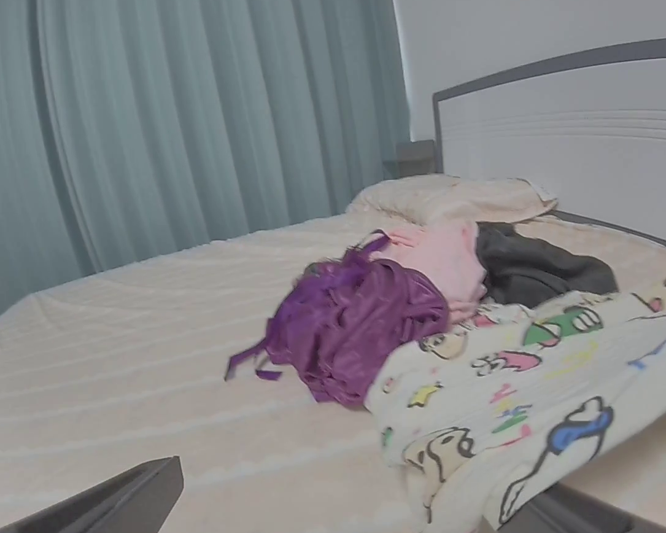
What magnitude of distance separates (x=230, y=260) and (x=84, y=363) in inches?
20.24

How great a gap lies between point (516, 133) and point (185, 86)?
1.356 m

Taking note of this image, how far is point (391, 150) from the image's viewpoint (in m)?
1.702

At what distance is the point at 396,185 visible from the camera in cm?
118.0

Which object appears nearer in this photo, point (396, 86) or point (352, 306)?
point (352, 306)

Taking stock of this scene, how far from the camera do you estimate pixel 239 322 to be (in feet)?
1.691

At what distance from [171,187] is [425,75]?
129.0 cm

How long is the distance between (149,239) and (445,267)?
1454mm

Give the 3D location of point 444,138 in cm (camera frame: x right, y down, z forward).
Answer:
(47.6, -55.7, 130.7)

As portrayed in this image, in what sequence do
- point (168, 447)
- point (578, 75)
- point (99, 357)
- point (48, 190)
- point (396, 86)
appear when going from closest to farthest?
point (168, 447), point (99, 357), point (578, 75), point (48, 190), point (396, 86)

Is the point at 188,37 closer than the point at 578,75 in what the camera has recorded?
No

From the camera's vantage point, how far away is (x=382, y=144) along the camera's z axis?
1.683m

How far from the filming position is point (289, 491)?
0.214 metres

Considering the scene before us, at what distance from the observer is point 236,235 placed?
1.509 meters

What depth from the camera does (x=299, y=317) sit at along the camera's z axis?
1.216 ft

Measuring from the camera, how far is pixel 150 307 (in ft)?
2.144

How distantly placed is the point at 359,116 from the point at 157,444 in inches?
65.77

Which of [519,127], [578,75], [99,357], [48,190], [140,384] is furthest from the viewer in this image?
[48,190]

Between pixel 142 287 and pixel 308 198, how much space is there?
3.084 ft

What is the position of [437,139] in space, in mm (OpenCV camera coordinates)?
(466, -578, 1368)

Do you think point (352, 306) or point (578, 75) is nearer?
point (352, 306)

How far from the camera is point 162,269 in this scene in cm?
96.9

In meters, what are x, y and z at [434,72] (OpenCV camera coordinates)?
(0.451, -0.870, 1.287)
